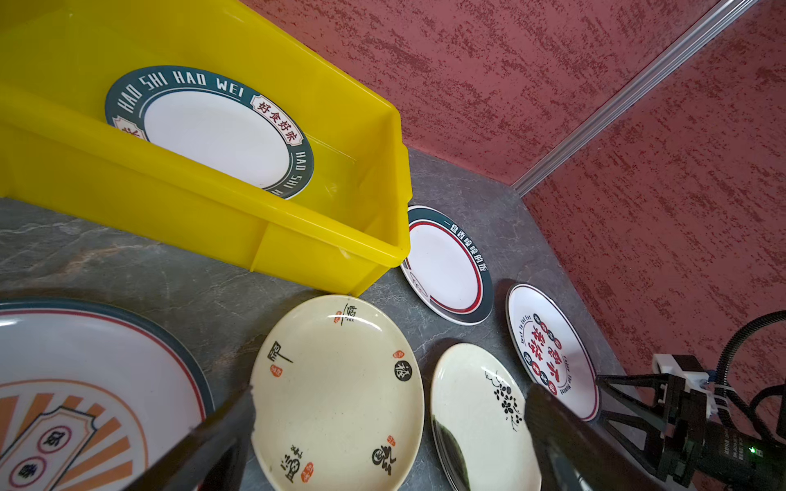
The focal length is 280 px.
Is the cream plate at <337, 386> located up or down from the yellow plastic bin at <328, 239>, as seen in the picture? down
As pictured, is the yellow plastic bin at <328, 239> to the left or the right of the gripper fingers? left
What direction should the gripper shift laterally to get farther from the cream plate at <337, 386>? right
